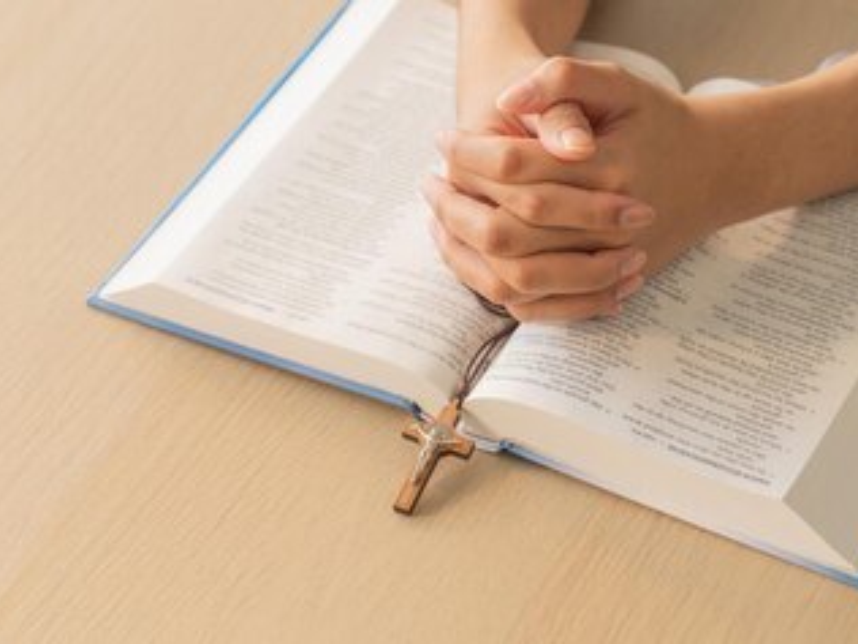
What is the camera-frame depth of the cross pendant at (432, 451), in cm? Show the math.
Edge pixels: (458, 401), (394, 511)
Actual size across the line of sight: about 6.3 cm
Apparent size = sqrt((458 - 394)^2 + (511 - 401)^2) = 127 px
Focal length: about 2130 px
Depth = focal length * actual size / apparent size = 2130 * 6.3 / 127 = 105.7 cm
